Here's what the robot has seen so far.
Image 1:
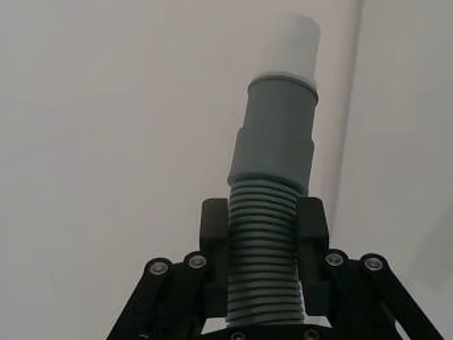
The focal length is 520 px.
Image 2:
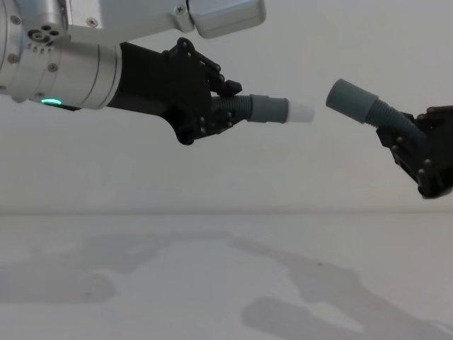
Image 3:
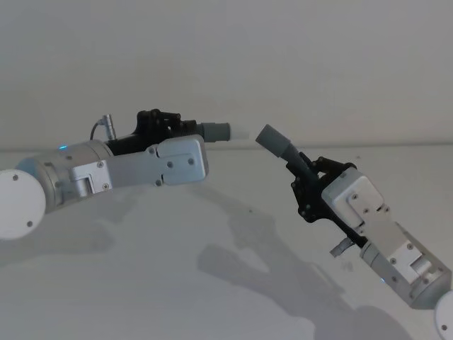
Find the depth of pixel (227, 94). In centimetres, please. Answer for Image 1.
It's about 39.6 cm away.
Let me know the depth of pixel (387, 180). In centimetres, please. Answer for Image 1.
Around 32.0 cm.
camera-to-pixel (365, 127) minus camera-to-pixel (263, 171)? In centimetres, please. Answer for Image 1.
Close to 20.8 cm.
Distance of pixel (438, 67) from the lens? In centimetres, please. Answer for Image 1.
The depth is 32.0 cm.
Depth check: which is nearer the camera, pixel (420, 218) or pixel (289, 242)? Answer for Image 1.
I'd say pixel (289, 242).
